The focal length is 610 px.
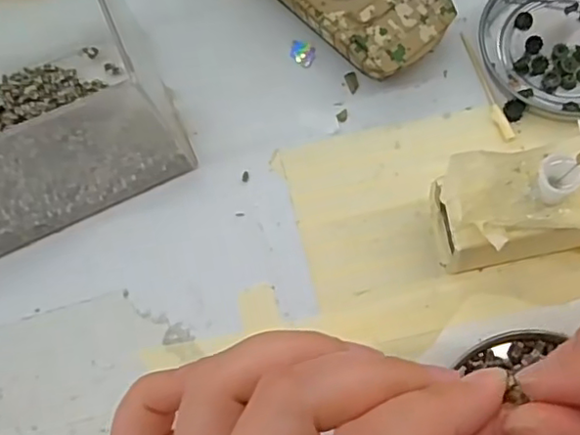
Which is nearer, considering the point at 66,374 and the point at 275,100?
the point at 66,374

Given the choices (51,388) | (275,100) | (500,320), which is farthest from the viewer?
(275,100)

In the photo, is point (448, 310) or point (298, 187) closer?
point (448, 310)

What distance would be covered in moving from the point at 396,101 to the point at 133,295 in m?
0.139

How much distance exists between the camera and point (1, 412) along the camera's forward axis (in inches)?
10.06

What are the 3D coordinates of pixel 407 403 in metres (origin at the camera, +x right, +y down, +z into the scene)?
(0.027, 0.042, 0.137)

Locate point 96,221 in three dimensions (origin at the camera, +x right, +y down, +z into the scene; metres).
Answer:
(-0.081, 0.001, 0.276)

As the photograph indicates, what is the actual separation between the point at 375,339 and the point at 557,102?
0.426 feet

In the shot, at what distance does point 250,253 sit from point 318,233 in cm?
2.9

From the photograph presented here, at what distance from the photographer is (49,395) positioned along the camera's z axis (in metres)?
0.255

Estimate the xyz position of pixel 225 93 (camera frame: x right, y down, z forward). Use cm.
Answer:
(-2.9, -5.8, 28.9)

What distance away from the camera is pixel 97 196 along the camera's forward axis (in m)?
0.271

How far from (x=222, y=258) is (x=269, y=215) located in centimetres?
2.6

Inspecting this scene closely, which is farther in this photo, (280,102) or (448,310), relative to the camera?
(280,102)

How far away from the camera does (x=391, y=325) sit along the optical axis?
23.6 cm

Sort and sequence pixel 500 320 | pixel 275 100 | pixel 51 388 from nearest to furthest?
pixel 500 320 < pixel 51 388 < pixel 275 100

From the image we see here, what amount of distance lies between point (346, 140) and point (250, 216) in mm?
53

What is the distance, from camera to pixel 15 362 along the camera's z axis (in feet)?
0.859

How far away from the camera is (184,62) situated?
0.299m

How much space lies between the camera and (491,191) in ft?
0.700

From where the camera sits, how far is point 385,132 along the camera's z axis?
0.265m

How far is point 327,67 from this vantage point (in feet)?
0.923

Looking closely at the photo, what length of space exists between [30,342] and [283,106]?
141 mm
